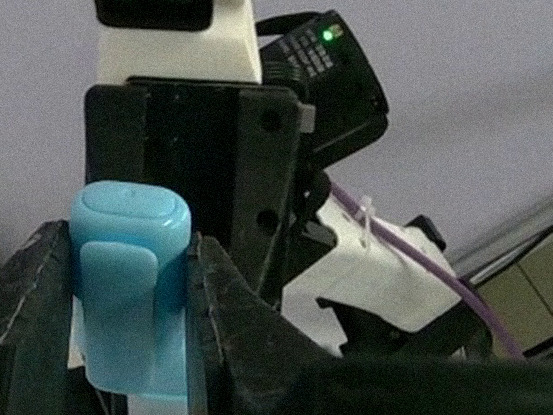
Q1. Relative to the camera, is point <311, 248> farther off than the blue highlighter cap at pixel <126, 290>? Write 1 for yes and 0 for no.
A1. 1

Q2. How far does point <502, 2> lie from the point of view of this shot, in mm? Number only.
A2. 699

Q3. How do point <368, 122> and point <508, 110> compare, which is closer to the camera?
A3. point <368, 122>

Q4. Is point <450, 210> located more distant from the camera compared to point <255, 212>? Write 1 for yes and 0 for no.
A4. 1

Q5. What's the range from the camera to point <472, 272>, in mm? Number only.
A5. 830

